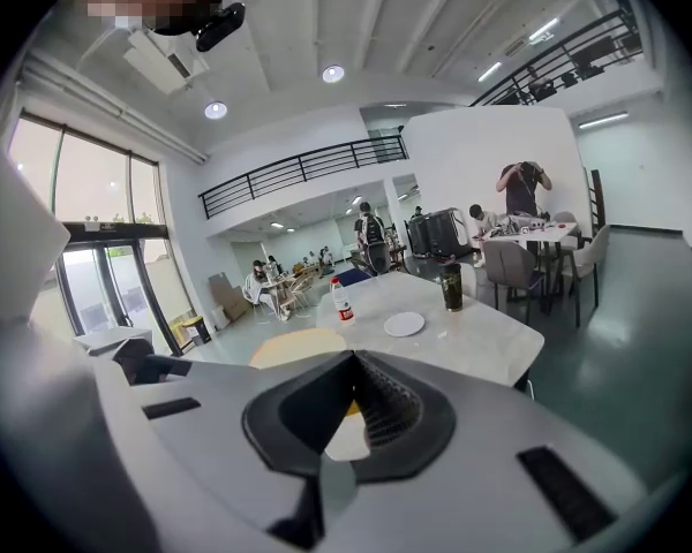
The depth of the point at (279, 125) is 3.6 m.
Of the two, the point at (343, 236) and the point at (219, 176), the one nearest the camera is the point at (219, 176).
Between the point at (209, 237) and the point at (227, 255), the object deeper in the scene is the point at (227, 255).
Along the camera's viewing axis, the point at (198, 267) is 3.5 m out.
